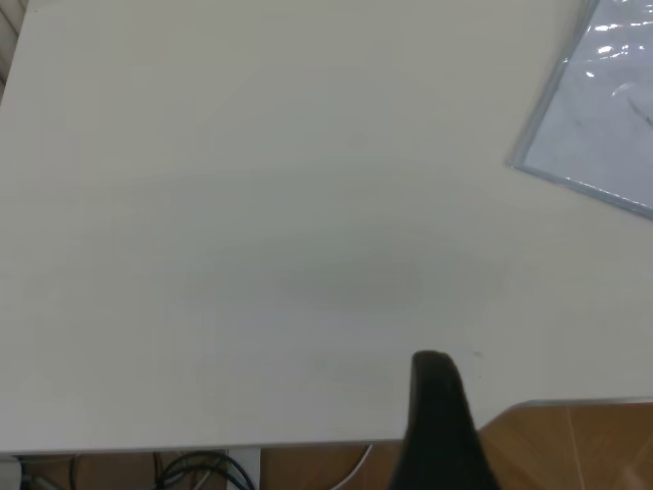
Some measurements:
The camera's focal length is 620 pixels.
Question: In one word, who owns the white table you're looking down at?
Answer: Unknown

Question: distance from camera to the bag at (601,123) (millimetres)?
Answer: 556

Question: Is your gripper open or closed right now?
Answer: I can't tell, because only one dark finger-like shape is visible at the bottom edge of my view.

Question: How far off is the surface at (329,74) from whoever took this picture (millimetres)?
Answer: 590

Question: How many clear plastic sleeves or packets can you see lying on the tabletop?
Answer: Just one

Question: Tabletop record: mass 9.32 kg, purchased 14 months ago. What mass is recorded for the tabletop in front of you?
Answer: The tabletop's recorded mass is 9.32 kg.

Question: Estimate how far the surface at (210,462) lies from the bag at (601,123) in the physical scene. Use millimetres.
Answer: 906

